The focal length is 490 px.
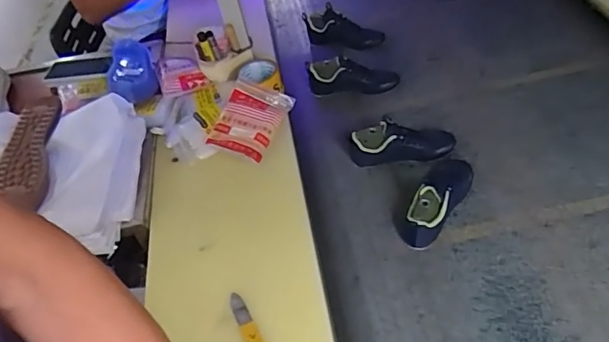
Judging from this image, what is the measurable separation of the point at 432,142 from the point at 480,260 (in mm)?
251

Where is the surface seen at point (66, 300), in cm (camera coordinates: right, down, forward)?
(-17.0, 9.2, 35.8)

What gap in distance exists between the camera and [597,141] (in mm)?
889

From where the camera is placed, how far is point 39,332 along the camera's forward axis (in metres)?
0.356

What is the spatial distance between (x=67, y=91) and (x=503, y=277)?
0.986m

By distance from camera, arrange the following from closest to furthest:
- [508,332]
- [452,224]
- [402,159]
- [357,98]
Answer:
[508,332]
[452,224]
[402,159]
[357,98]

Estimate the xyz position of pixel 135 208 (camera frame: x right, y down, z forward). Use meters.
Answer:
(-0.297, 0.065, 0.881)

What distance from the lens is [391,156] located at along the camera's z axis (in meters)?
0.915

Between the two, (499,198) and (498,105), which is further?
(498,105)

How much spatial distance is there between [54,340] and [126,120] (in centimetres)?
67.2

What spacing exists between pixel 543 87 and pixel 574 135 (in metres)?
0.136

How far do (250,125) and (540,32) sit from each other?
0.700m

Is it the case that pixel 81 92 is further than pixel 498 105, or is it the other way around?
pixel 81 92

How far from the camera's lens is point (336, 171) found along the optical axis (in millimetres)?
955

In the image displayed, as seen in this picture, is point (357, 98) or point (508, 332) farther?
point (357, 98)

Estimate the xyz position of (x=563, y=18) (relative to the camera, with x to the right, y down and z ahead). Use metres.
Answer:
(0.614, -0.363, 1.154)

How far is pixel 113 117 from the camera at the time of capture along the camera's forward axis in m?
0.964

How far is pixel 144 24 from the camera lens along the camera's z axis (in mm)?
1505

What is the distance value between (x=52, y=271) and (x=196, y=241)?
0.460 meters

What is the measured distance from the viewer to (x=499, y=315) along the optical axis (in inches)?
28.02

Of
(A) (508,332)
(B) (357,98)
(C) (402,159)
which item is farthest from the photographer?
(B) (357,98)

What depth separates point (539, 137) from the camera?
3.009 feet

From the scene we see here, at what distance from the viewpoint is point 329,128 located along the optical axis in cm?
100.7
